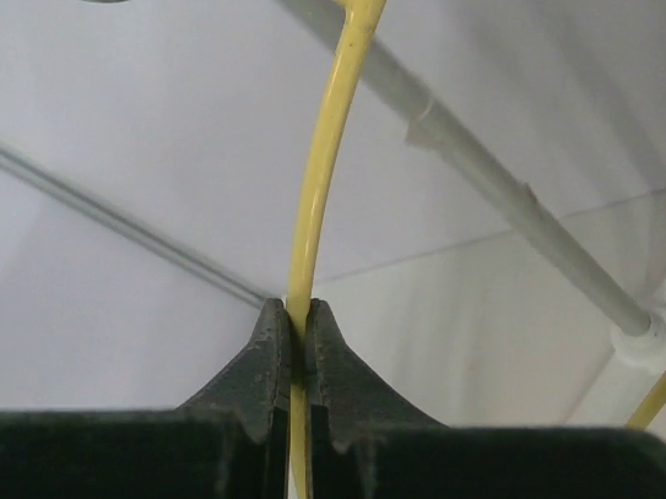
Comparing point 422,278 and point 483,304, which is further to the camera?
point 422,278

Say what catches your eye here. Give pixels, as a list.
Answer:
- hanger (315, 200)

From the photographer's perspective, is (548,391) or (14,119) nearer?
(548,391)

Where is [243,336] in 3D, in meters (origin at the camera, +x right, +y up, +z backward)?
(-0.176, -0.170, -1.024)

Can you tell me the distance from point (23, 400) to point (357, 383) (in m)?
0.832

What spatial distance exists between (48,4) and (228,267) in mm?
550

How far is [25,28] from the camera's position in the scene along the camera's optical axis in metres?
0.542

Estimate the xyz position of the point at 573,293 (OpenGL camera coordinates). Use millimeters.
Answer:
(255, -47, -575)

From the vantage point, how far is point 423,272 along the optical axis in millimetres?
765

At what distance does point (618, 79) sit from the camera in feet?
1.490

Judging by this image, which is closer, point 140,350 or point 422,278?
point 422,278

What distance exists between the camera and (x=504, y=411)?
567mm

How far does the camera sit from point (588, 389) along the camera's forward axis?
514 millimetres

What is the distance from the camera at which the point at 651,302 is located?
0.493 metres

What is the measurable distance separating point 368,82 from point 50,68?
48.8 centimetres

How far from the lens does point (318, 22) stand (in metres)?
0.244

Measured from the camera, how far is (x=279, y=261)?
0.903 metres

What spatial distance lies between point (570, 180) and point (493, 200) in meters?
0.296
